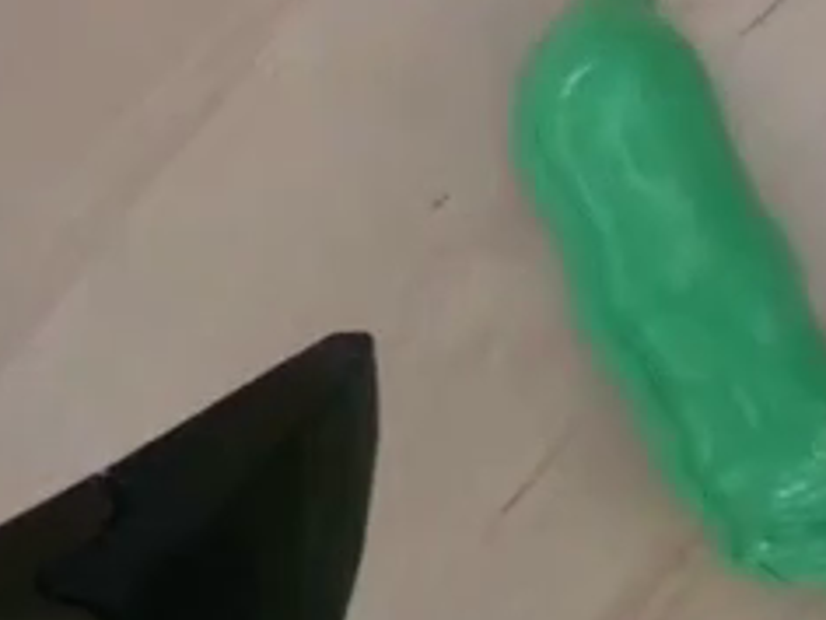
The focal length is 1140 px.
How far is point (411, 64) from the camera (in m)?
0.17
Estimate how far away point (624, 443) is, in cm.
16.5
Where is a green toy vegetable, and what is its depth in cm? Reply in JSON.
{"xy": [694, 317], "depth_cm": 14.0}
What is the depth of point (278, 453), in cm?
7.7
